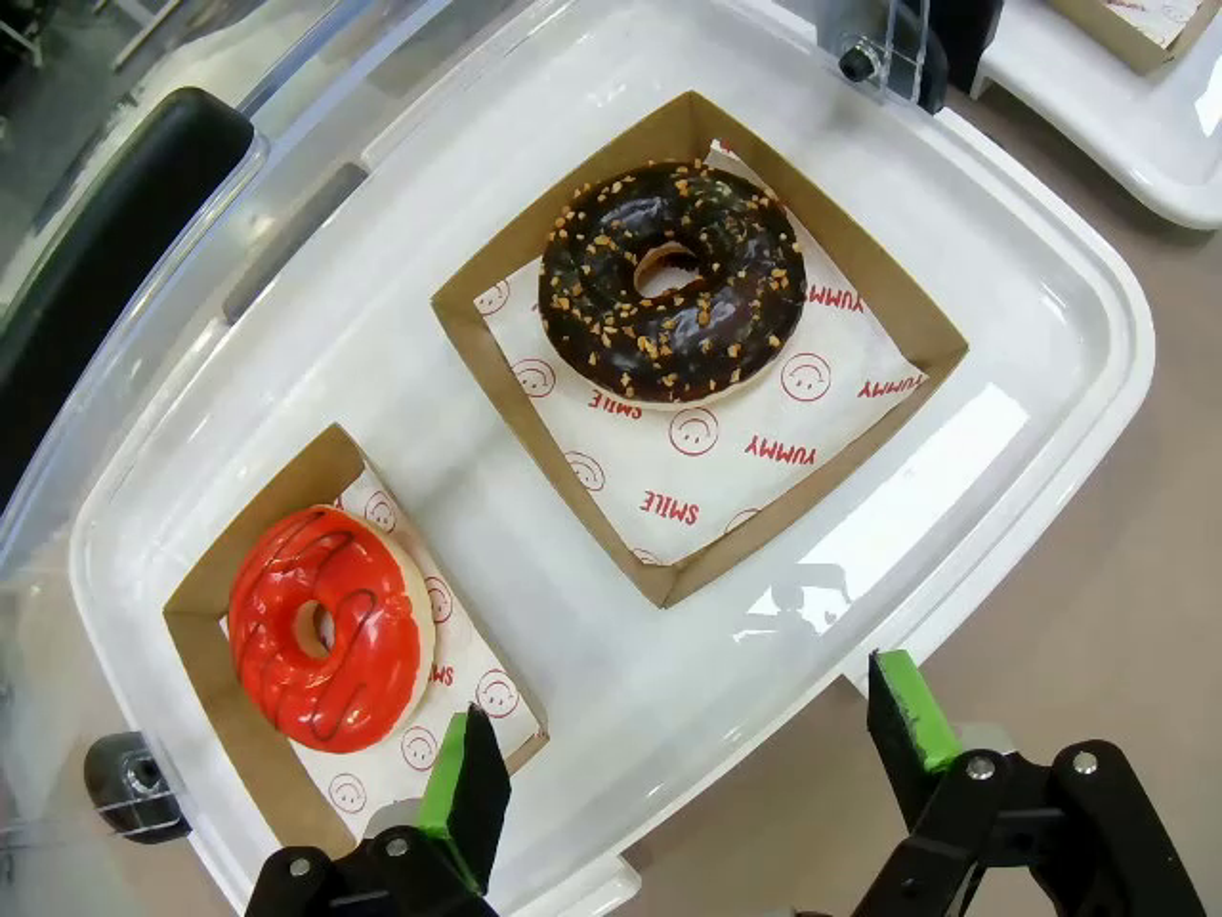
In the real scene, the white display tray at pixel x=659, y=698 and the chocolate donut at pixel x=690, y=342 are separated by 12.1 cm, point to point.
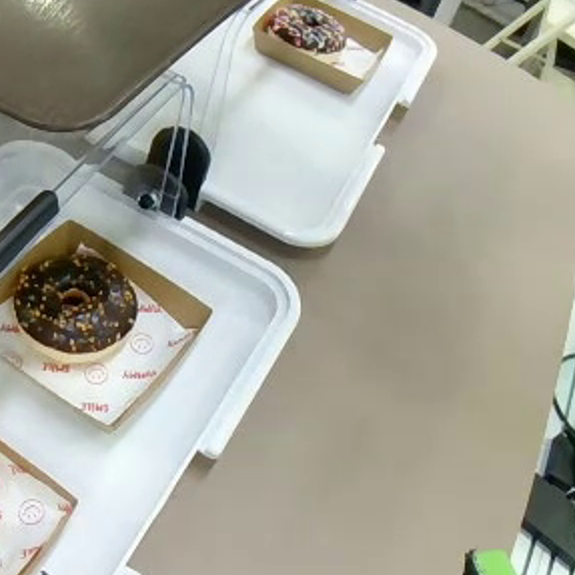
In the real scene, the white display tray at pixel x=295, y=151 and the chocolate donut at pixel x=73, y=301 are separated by 30.5 cm, point to point.
